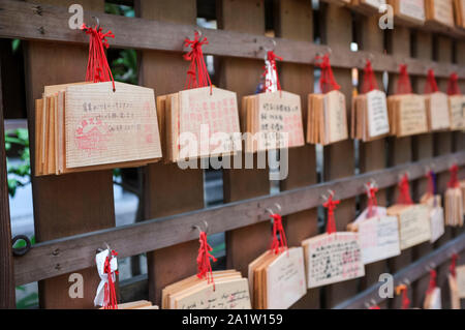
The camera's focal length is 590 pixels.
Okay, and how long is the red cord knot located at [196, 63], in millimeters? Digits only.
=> 84
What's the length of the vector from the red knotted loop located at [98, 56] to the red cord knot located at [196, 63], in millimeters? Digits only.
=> 176
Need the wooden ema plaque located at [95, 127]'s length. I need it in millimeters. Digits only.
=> 156
